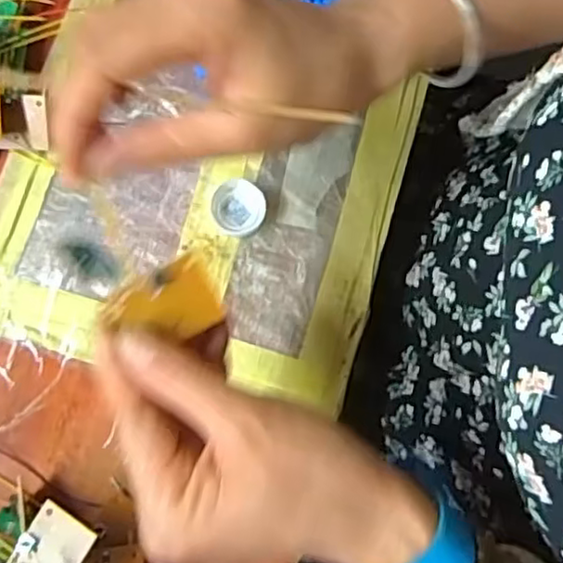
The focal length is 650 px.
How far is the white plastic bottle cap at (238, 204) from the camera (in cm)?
36.4
